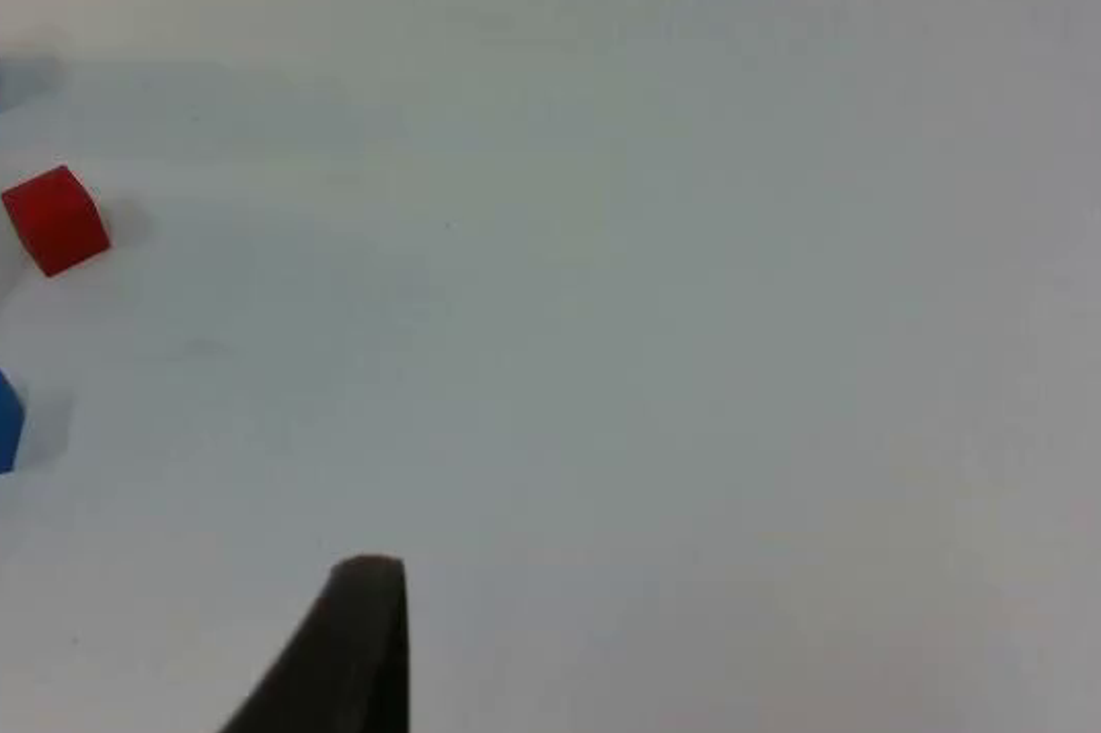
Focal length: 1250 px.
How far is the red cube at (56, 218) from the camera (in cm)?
50.0
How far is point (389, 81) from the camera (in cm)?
59.7
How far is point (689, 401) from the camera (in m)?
0.468
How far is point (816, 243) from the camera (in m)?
0.518
